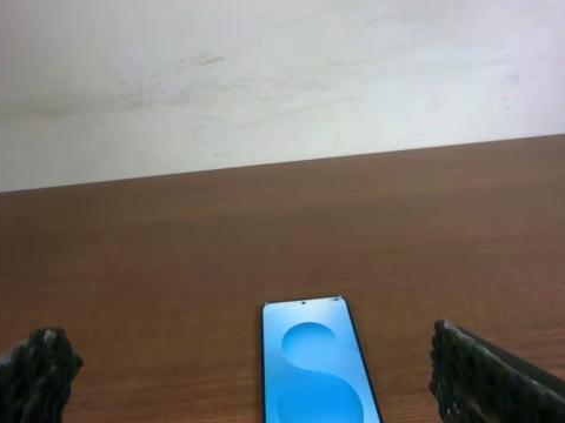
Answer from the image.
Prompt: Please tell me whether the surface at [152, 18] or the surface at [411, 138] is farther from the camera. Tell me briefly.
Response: The surface at [411, 138] is more distant.

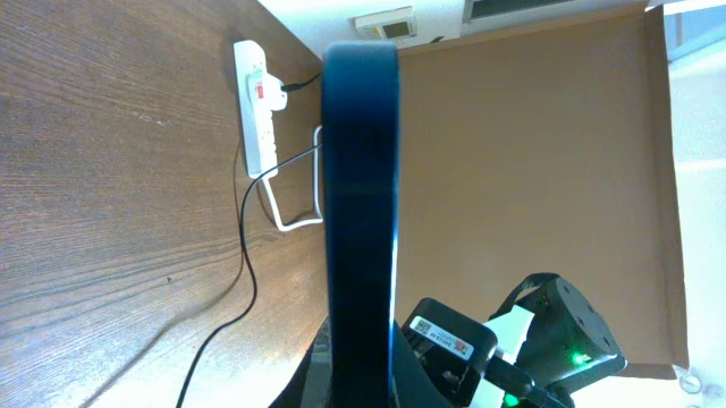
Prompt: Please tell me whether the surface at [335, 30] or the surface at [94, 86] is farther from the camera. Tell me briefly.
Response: The surface at [335, 30] is more distant.

